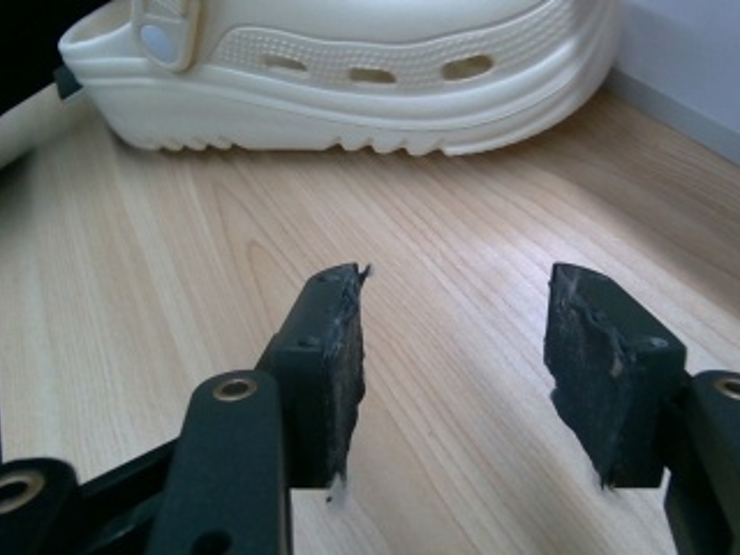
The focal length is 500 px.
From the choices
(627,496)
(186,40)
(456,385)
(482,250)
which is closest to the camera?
(627,496)

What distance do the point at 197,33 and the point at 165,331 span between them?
4.82 inches

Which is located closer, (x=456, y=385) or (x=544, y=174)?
(x=456, y=385)

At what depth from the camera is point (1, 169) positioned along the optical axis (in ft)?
1.126

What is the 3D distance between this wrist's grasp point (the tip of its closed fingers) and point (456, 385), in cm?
5.6

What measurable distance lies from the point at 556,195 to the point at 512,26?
2.39 inches

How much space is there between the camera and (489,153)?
205mm

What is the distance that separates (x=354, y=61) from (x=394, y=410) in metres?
0.128

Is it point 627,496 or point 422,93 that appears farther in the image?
point 422,93

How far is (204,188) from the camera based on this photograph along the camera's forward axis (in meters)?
0.258

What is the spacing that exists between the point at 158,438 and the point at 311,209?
0.108 meters

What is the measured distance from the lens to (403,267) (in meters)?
0.190

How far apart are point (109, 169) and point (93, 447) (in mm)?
166

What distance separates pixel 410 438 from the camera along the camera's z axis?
0.155 metres

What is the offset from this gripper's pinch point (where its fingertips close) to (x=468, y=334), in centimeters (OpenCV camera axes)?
(1.4, 1.3, 5.5)

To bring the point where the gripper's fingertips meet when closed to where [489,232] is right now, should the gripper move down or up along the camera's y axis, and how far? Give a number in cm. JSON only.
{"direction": "up", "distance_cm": 2.3}

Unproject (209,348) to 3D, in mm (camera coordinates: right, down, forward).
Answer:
(-62, 28, 203)

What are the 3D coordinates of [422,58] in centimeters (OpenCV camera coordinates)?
(1.9, -7.8, 17.8)

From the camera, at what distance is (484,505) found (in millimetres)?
138

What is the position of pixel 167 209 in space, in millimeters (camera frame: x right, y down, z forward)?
(-100, -34, 260)

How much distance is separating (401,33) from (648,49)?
0.103 m

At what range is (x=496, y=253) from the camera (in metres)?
0.179

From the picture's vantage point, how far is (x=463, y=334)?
16.7 cm

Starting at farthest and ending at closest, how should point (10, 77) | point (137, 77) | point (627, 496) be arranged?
point (10, 77)
point (137, 77)
point (627, 496)

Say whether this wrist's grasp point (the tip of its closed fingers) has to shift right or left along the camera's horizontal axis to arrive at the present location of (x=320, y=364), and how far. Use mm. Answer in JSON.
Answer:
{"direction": "left", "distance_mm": 26}

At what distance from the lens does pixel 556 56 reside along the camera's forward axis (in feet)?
0.557

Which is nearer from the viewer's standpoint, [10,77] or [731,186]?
[731,186]
